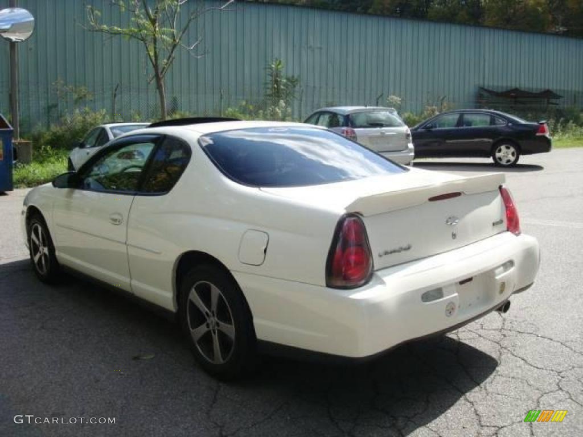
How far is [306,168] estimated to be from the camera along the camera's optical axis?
397 centimetres

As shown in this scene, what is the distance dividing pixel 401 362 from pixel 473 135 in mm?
12782

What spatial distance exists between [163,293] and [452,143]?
13.2 metres

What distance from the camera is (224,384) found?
11.8ft

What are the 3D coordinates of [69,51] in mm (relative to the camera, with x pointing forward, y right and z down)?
(22531, -8015, -6024)

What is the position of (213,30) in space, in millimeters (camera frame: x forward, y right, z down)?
(25203, -3157, -7588)

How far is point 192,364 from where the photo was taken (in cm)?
391

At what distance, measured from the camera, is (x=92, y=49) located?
22969 millimetres

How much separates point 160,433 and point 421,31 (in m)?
30.4

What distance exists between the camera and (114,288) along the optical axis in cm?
453

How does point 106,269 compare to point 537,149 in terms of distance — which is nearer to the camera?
point 106,269

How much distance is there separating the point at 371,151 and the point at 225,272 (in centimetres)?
174

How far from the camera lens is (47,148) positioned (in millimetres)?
18750

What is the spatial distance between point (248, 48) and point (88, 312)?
22469mm

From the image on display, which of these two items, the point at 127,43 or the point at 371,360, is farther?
the point at 127,43

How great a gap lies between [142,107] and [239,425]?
21.9 m

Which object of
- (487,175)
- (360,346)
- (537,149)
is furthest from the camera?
(537,149)

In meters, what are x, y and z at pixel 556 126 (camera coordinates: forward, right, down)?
(31.31, 13.28, -4.64)

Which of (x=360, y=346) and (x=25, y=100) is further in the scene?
(x=25, y=100)

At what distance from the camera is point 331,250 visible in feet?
10.0

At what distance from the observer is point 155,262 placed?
13.1 ft

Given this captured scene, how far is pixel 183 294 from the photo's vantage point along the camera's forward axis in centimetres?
380

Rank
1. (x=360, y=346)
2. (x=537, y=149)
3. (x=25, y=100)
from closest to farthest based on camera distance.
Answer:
1. (x=360, y=346)
2. (x=537, y=149)
3. (x=25, y=100)
